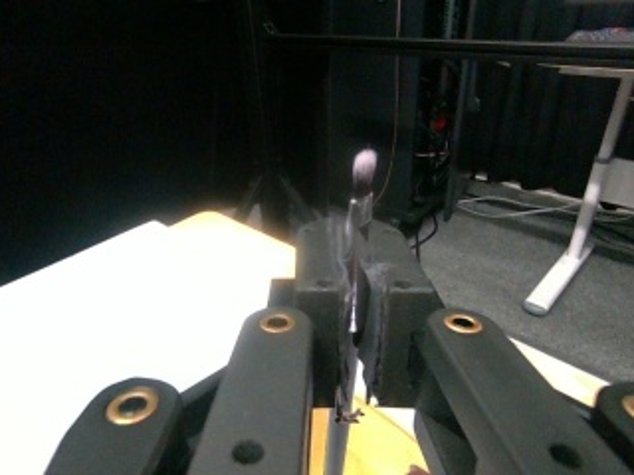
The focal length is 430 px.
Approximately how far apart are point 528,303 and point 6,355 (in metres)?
1.341

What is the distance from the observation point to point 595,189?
139.6 centimetres

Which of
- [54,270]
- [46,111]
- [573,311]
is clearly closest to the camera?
[54,270]

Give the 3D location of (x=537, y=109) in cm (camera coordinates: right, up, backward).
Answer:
(95.4, 55.4, -188.7)

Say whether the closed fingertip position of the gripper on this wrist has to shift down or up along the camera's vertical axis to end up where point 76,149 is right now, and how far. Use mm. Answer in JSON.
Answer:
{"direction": "up", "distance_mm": 245}

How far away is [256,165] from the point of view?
1.639 metres

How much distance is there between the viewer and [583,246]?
1.500 m

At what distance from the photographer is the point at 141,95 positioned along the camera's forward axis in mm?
1248

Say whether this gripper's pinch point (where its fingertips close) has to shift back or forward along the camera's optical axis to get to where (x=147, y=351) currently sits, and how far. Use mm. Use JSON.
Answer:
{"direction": "forward", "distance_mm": 292}

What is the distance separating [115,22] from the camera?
1124 millimetres

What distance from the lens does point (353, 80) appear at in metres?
1.535

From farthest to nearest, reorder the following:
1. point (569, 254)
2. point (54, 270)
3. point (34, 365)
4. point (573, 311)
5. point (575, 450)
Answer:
1. point (569, 254)
2. point (573, 311)
3. point (54, 270)
4. point (34, 365)
5. point (575, 450)

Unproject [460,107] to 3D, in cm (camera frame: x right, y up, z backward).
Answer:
(46.4, 42.1, -141.0)

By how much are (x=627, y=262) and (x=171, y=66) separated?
5.491 ft

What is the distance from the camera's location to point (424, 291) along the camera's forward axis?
7.4 cm

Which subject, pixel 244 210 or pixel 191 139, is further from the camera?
pixel 244 210

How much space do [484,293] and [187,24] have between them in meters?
1.273

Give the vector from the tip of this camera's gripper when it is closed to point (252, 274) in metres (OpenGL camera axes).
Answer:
(-0.084, -0.038, -0.410)

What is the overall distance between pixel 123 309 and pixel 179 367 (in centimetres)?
11.8

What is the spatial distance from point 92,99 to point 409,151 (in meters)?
1.042

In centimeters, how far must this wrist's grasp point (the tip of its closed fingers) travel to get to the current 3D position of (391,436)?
14.6

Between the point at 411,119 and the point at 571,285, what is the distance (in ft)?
2.547

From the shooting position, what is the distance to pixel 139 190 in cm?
133.3

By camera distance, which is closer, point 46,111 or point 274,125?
point 46,111

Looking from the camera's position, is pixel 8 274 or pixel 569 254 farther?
pixel 569 254

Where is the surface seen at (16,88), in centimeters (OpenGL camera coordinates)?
(-71.0, 35.4, -98.5)

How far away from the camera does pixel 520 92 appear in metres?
1.898
